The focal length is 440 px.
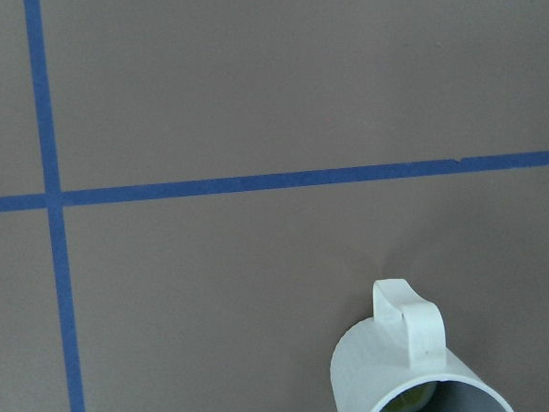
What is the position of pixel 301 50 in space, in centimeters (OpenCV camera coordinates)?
(1.8, -10.1, 28.4)

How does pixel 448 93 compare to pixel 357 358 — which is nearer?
pixel 357 358

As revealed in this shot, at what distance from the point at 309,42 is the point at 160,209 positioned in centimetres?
14.7

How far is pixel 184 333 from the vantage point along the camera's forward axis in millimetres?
298

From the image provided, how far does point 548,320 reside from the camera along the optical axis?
30.1 centimetres

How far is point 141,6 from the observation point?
0.919ft

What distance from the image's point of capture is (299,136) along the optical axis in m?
0.289

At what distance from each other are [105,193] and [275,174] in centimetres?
11.3

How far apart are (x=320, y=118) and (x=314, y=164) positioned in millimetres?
31

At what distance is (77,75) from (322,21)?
162mm

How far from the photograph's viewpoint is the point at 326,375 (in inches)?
11.89

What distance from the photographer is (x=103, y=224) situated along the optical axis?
29.1 cm

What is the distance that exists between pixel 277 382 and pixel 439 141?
0.196 m

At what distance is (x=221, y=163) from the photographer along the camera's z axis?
0.949 ft

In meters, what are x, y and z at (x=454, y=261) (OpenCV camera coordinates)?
(0.121, 0.037, 0.297)

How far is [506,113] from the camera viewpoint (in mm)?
289

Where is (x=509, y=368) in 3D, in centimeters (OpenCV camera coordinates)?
(16.2, 11.2, 30.3)

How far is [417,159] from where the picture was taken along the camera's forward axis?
0.955 feet

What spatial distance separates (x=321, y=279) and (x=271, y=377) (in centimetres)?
7.6

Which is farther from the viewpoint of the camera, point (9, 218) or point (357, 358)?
point (9, 218)
